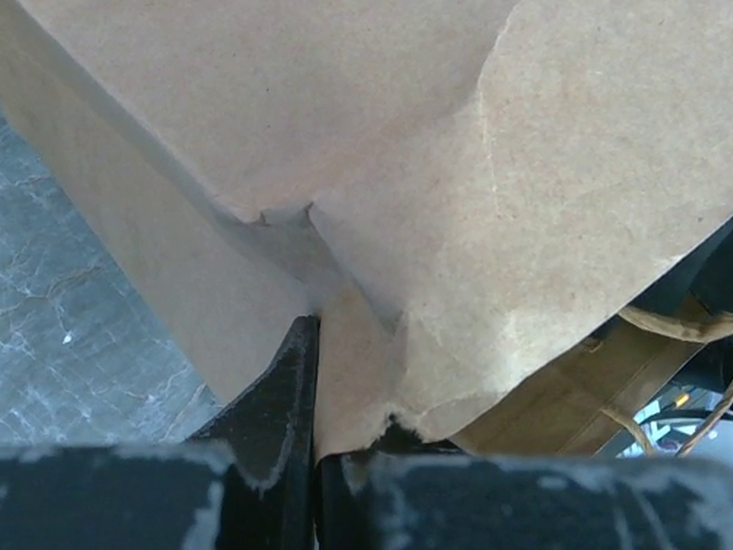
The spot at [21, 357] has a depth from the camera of 32.2 centimetres.
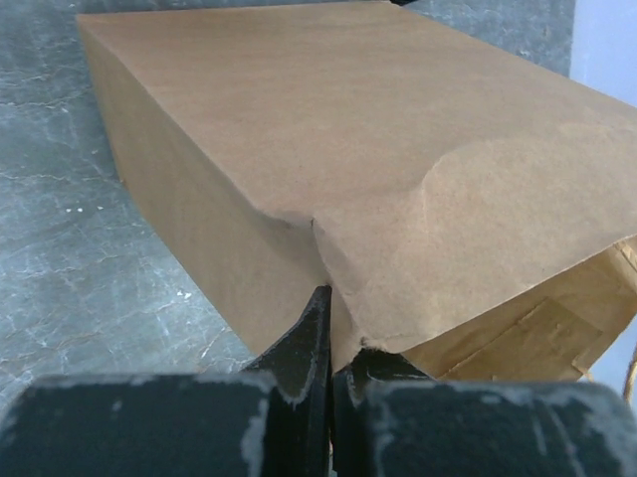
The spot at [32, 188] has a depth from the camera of 31.3 centimetres.
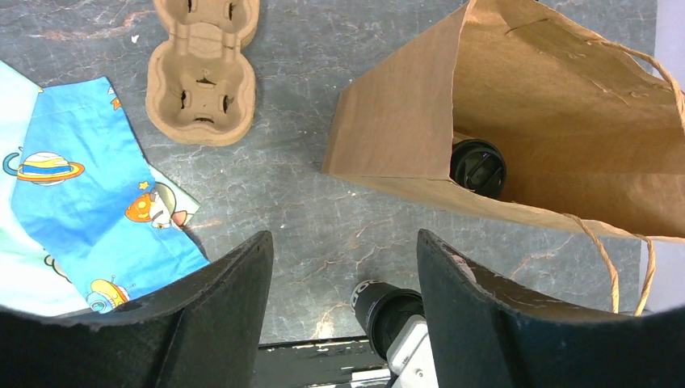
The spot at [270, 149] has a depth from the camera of 46.7 centimetres.
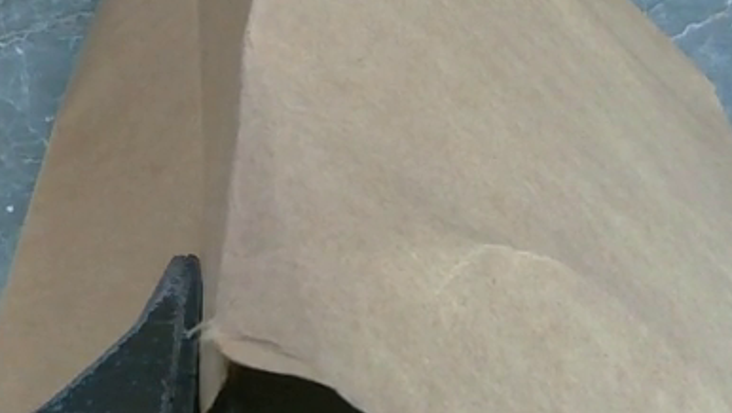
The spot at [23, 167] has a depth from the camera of 35.4 centimetres.
